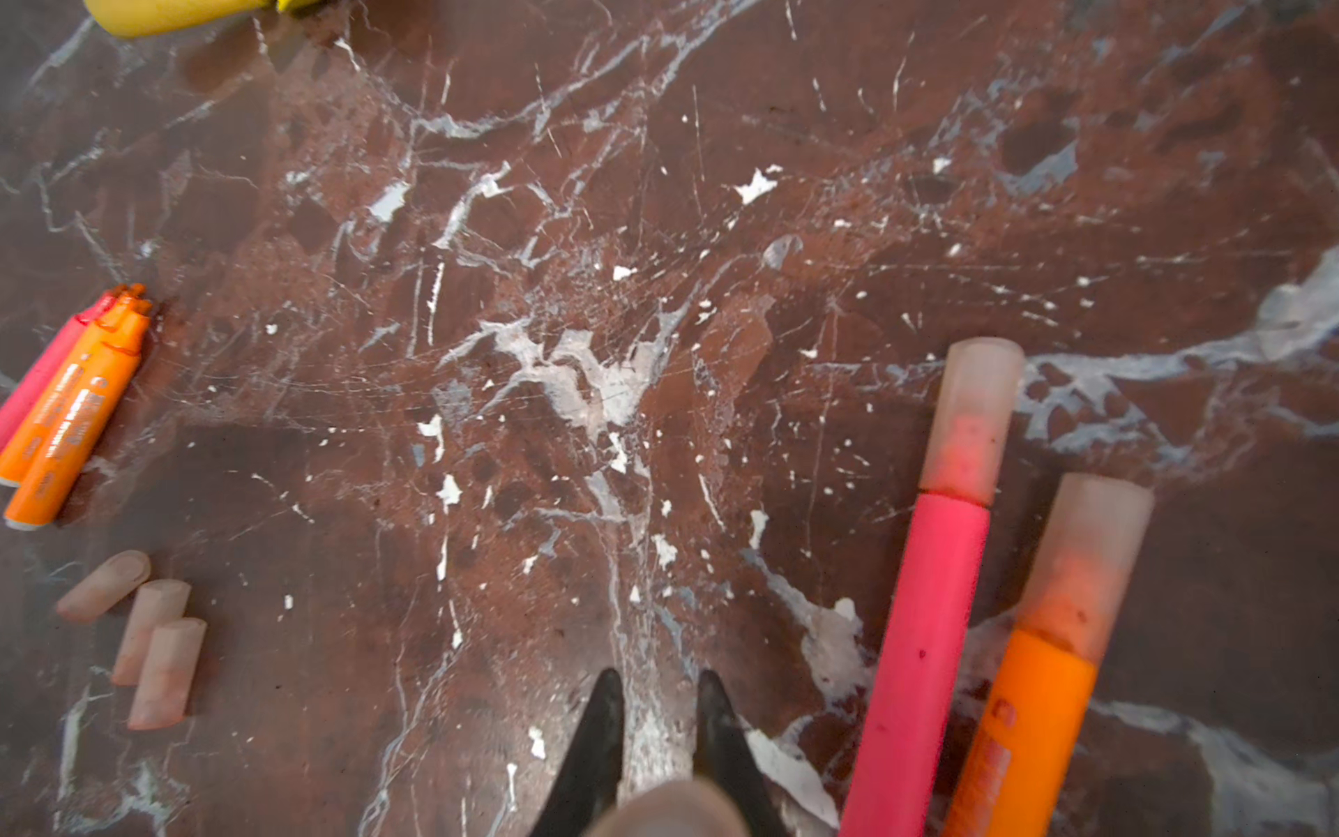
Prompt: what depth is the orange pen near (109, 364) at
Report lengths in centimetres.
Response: It's 24cm away.

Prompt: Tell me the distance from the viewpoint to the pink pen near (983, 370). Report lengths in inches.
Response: 4in from the camera.

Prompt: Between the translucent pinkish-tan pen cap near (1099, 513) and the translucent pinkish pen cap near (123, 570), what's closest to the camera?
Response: I'd say the translucent pinkish-tan pen cap.

